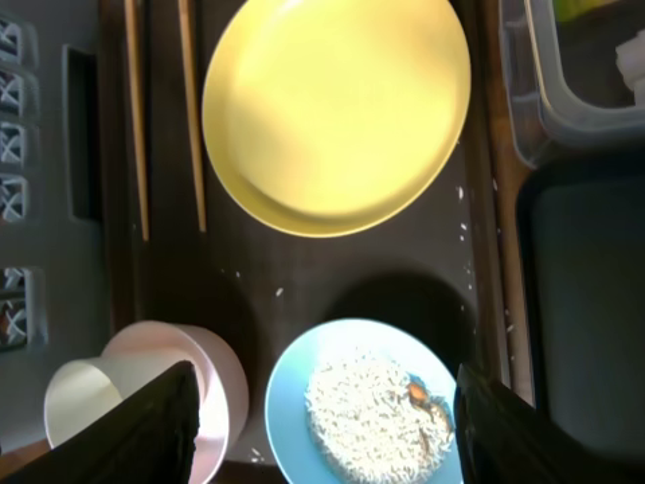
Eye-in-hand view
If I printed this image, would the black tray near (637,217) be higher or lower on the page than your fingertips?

The black tray near (637,217) is higher in the image.

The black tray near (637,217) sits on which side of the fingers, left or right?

Right, I think.

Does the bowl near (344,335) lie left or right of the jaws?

From what I can see, right.

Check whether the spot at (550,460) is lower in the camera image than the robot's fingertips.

Yes.

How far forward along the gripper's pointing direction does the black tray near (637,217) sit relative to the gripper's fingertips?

5.9 inches.

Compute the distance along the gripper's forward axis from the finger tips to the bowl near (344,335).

I'd say 6.3 inches.

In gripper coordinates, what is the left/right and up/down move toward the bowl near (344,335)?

Go 0.6 inches to the right and 4.0 inches down.

